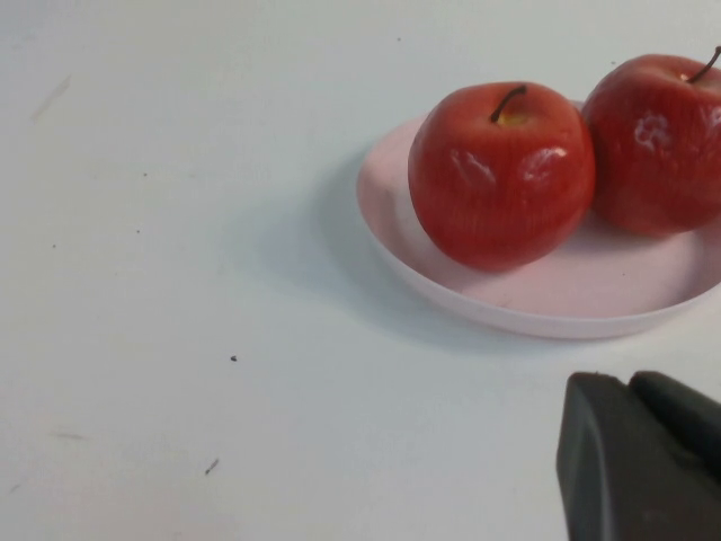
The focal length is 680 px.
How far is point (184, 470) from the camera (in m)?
0.246
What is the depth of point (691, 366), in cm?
27.1
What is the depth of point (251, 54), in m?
0.499
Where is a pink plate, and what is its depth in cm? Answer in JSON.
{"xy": [606, 284], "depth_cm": 30.6}
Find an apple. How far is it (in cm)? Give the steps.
Position in the image: (501, 168)
Opposite edges: (501, 82), (501, 271)
Apparent span = 271 − 82 = 189 px
Actual span ≈ 8.0 cm
Depth = focal length × actual span ÷ apparent span = 680 × 8.0 ÷ 189 = 28.8 cm
